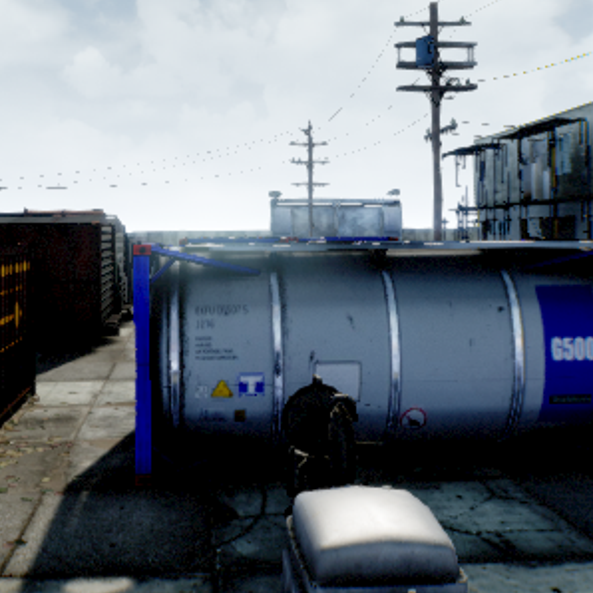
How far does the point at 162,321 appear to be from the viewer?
26.6 feet

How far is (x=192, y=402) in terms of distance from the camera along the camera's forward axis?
27.1ft

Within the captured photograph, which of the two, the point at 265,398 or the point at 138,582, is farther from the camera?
the point at 265,398

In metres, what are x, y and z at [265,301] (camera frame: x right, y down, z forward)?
(-0.45, 0.04, 8.39)

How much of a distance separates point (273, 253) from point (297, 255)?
0.52 metres

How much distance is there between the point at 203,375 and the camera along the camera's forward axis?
821cm

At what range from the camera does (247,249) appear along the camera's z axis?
8277 millimetres

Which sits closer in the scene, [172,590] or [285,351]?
[172,590]

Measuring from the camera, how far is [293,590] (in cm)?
423

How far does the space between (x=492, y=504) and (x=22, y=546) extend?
5223mm

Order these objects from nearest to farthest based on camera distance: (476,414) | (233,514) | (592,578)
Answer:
1. (592,578)
2. (233,514)
3. (476,414)

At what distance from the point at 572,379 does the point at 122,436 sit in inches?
254

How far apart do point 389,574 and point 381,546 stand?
0.15 metres

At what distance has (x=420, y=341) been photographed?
8.67 m

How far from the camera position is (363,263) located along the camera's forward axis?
8.92 meters

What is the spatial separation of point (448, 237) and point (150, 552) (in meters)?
55.6

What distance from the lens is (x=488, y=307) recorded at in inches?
349

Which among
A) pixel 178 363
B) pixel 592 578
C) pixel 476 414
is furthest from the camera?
pixel 476 414

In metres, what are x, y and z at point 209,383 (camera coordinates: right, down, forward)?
(-1.15, 1.08, 8.24)

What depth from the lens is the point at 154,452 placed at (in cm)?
908

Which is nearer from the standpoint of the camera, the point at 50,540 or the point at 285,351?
the point at 50,540

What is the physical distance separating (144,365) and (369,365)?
9.47ft

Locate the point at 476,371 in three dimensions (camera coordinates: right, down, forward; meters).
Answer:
(2.26, 0.91, 8.83)
